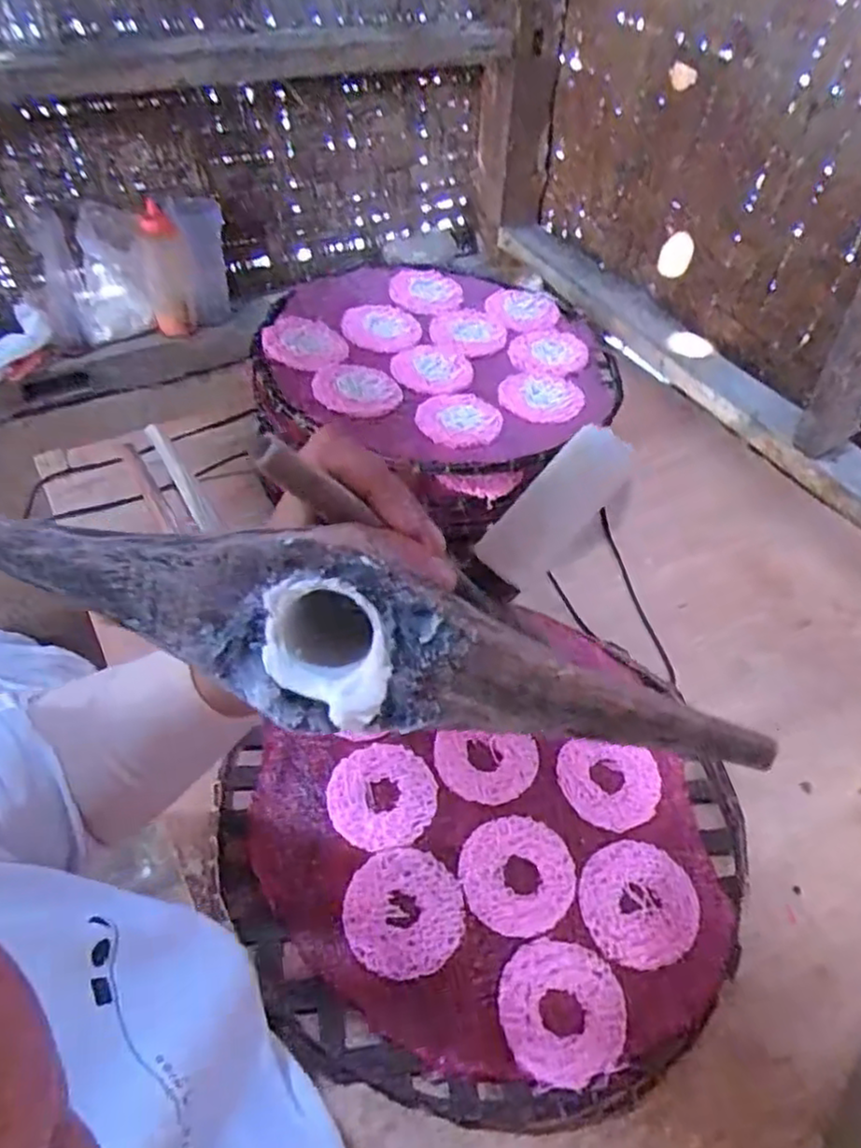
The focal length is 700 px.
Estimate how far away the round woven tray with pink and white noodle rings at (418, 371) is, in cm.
70.5
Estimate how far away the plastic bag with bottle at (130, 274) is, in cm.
102.5
